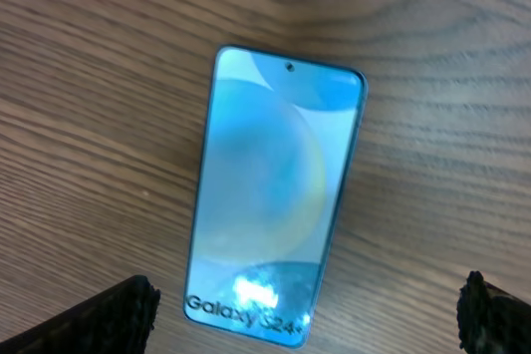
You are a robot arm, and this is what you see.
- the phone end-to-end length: 6.1 inches
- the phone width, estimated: 2.9 inches
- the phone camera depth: 6.1 inches
